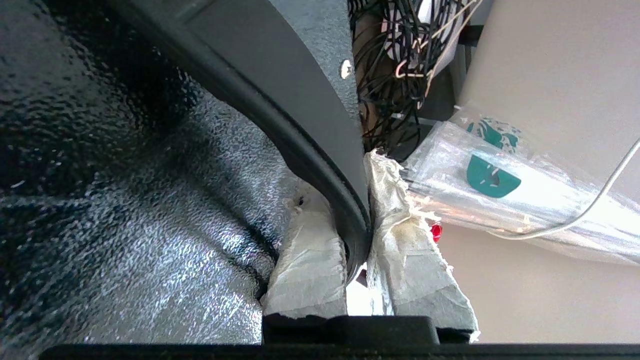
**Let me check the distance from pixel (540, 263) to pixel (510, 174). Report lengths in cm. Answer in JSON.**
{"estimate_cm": 17.7}

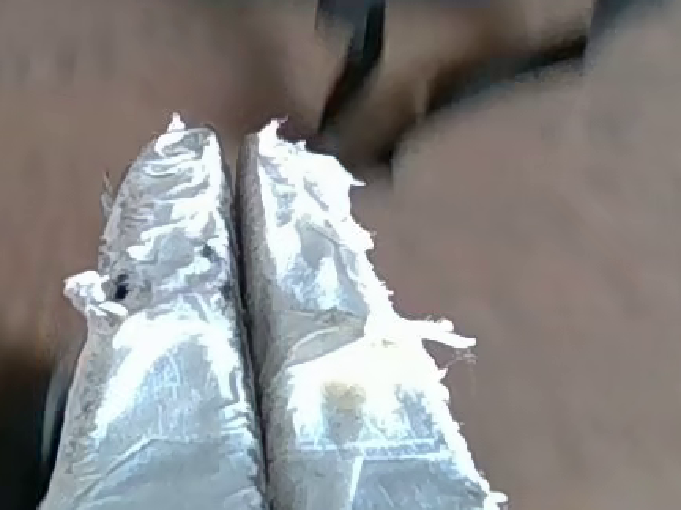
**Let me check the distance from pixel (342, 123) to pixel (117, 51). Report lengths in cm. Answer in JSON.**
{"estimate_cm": 16.2}

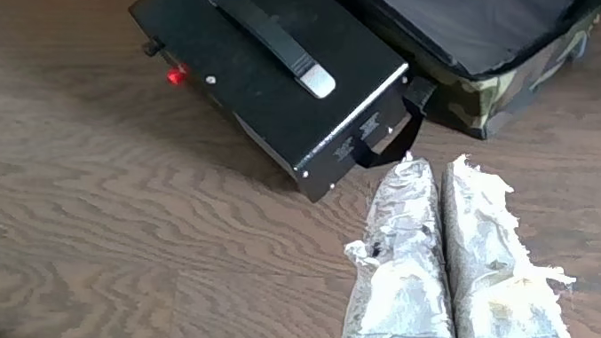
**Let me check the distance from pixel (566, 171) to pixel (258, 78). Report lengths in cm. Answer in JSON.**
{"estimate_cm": 38.8}

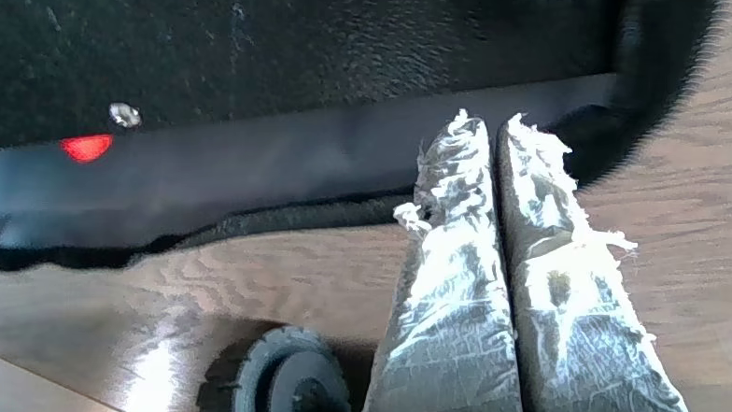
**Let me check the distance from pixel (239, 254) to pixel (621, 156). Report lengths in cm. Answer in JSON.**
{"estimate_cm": 29.7}

